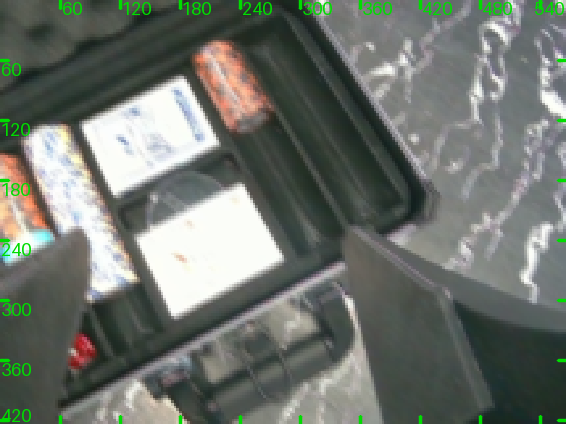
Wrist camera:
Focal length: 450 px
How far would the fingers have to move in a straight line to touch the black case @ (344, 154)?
237 mm

